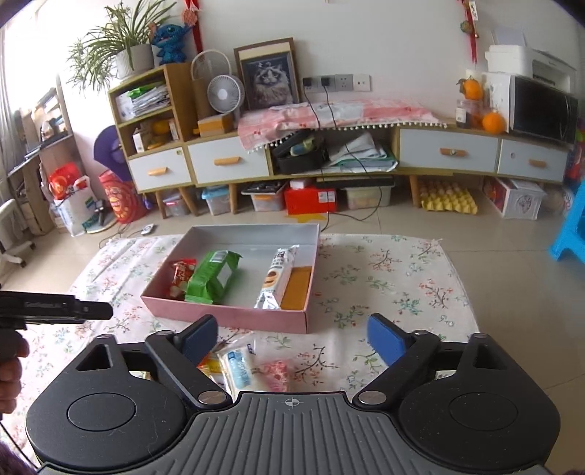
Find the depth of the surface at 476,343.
Approximately 0.073 meters.
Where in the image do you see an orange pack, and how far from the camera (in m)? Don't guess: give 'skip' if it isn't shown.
298,287, 0.389 meters
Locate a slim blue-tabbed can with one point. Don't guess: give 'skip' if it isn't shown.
skip
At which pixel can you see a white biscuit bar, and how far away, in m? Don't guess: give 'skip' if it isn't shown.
277,277, 0.380 meters
